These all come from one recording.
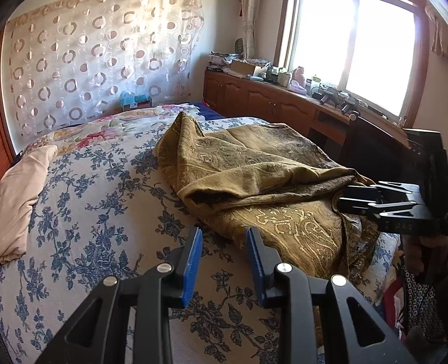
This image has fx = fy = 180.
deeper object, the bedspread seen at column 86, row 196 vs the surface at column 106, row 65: surface at column 106, row 65
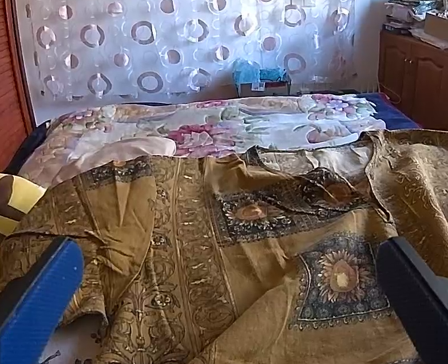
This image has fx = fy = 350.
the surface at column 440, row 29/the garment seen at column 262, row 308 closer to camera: garment seen at column 262, row 308
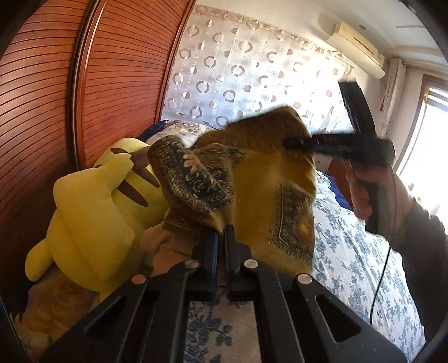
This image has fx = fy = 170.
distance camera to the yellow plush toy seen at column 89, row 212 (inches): 8.1
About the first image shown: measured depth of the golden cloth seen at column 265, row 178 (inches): 8.6
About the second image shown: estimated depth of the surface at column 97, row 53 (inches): 77.1
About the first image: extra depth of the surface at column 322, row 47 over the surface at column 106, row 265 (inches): 43.2
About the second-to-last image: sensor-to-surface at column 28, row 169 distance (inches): 38.2
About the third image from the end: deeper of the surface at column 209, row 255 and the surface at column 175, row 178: surface at column 175, row 178
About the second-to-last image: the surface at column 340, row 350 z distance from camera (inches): 9.0
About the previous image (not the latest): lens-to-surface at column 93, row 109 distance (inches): 56.6
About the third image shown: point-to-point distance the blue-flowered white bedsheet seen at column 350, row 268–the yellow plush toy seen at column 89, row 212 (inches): 16.2
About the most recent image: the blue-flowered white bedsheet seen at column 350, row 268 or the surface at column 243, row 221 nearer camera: surface at column 243, row 221
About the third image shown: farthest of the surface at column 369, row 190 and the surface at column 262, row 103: surface at column 262, row 103
